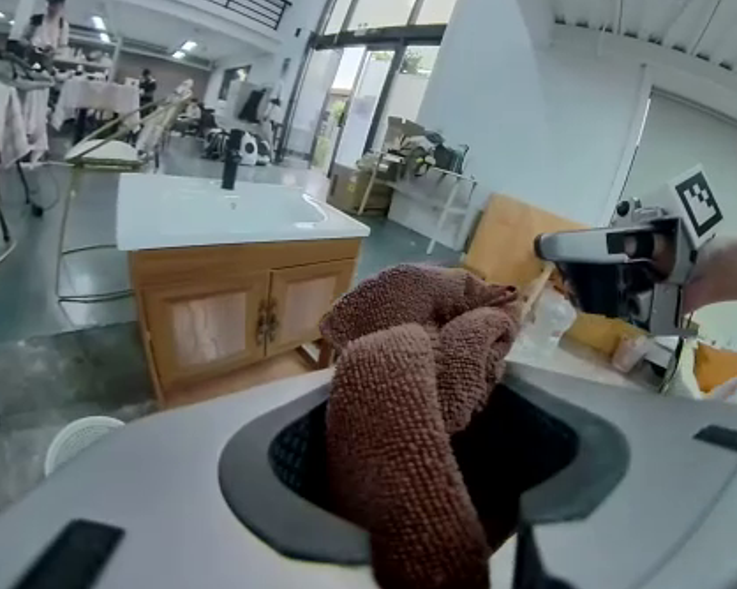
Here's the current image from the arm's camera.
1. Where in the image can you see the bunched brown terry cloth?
(411, 424)
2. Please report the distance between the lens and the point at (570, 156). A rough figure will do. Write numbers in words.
one hundred eighty-three centimetres
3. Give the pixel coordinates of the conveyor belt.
no conveyor belt in view
